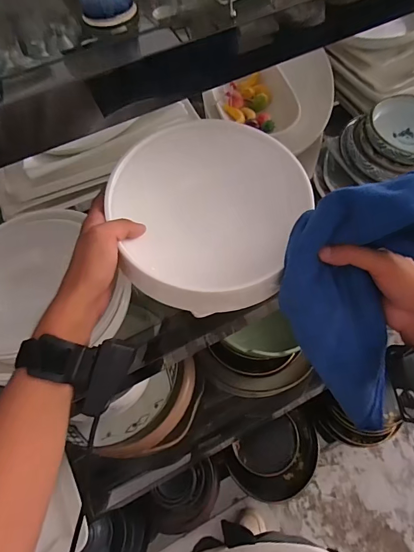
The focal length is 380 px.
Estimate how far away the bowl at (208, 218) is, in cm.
40.3
